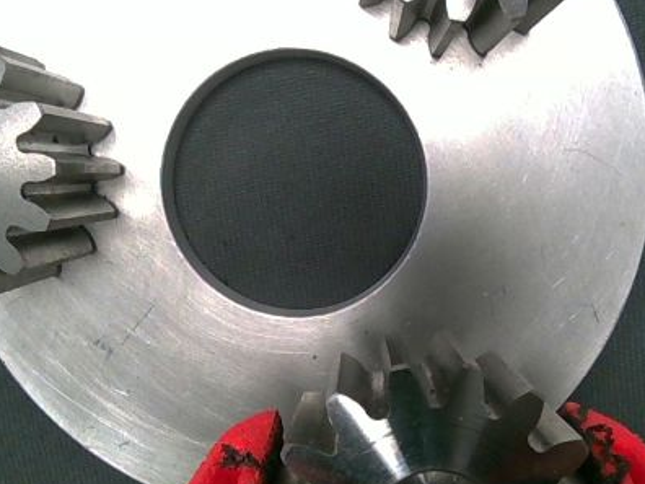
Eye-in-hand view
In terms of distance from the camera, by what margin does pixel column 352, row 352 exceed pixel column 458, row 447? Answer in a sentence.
The distance from the camera to pixel column 352, row 352 minus the distance to pixel column 458, row 447 comes out to 4.9 centimetres.

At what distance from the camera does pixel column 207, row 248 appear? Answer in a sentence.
Along the camera's viewing axis, pixel column 207, row 248 is 12.9 centimetres out.

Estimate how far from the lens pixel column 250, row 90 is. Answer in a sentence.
The camera sees pixel column 250, row 90 at a depth of 12.5 centimetres.

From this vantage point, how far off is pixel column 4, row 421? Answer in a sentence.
From the viewpoint of this photo, pixel column 4, row 421 is 13.7 centimetres away.

